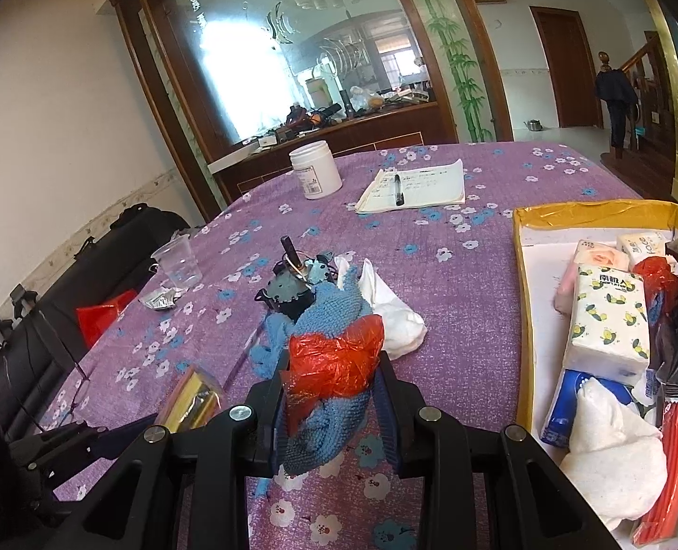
1. Hey, which is nearer the camera, the point at (501, 61) or the yellow-rimmed box at (524, 287)?
yellow-rimmed box at (524, 287)
2. Hey, which is nearer the camera, the black bag at (137, 230) or the red plastic bag at (333, 358)?
red plastic bag
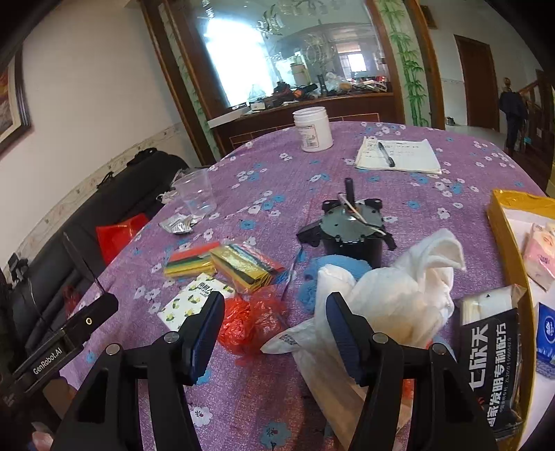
3. Hey, which is nearer the camera, the crumpled red plastic bag at (250, 323) or the point at (355, 410)?
point at (355, 410)
4. Hey, which is nearer the camera, the white cloth at (399, 288) or the blue cloth at (310, 292)?
white cloth
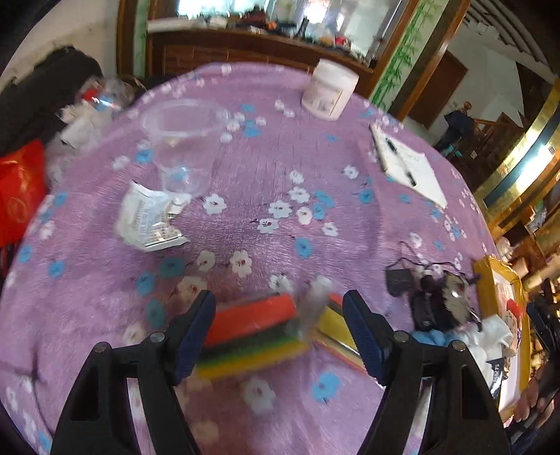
5. Hey, which is nearer the camera, the point at (408, 152) or the purple flower-printed tabletop at (280, 209)?
purple flower-printed tabletop at (280, 209)
6. Hey, which is nearer the camera, the point at (210, 86) or the point at (301, 380)?
point at (301, 380)
